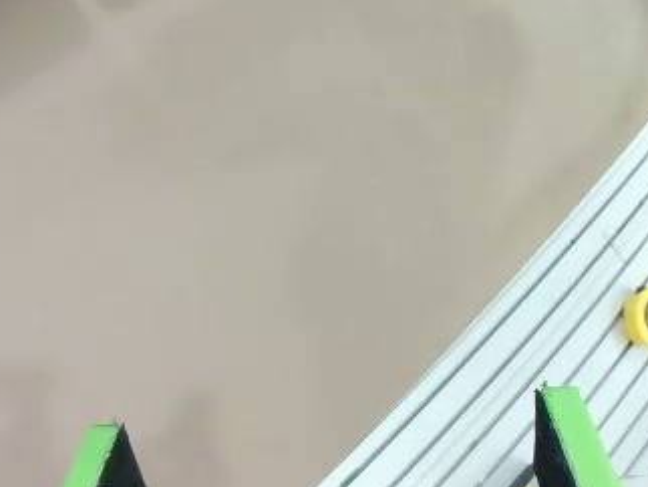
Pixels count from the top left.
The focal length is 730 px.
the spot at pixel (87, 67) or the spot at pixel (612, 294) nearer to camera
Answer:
Closer: the spot at pixel (87, 67)
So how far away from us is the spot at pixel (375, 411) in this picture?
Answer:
About 429 mm.
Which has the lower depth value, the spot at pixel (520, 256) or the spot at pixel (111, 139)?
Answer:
The spot at pixel (111, 139) is in front.
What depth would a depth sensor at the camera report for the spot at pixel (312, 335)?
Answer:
Roughly 422 mm from the viewpoint.
